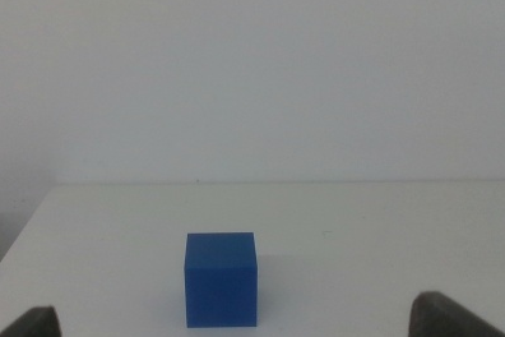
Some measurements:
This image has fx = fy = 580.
how wide would u say the blue cube located at <219, 252> is
Measure in centimetres. No need to be exact. Spell it out. Answer: Five centimetres
Give me the depth of the blue cube located at <219, 252>. Measure in centimetres. No need to be exact. Spell it out. Answer: Forty-two centimetres
